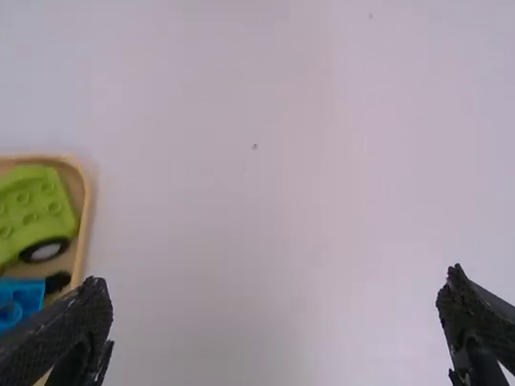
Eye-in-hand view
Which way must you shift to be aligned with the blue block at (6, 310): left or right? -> My answer: left.
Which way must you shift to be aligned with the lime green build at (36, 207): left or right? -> My answer: left.
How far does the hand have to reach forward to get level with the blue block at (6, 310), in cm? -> Estimated 8.6 centimeters.
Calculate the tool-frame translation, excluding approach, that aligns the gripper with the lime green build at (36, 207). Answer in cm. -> It's 15.1 centimeters to the left and 6.0 centimeters down.
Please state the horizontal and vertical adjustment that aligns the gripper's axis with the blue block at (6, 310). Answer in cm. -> To line the gripper up with the blue block at (6, 310) in its own frame, it should move 15.3 centimeters to the left and 9.9 centimeters down.
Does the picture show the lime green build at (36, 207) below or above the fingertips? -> The lime green build at (36, 207) appears above the fingertips in the picture.
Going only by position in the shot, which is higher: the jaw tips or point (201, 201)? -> Point (201, 201) is higher in the shot.
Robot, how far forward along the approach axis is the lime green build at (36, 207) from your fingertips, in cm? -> 13.4 centimeters ahead.
